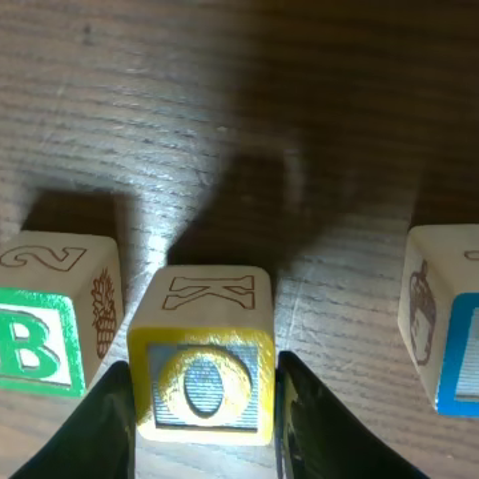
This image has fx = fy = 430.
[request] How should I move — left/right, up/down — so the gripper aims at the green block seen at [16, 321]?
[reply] Left: 4.0 cm, up: 1.3 cm
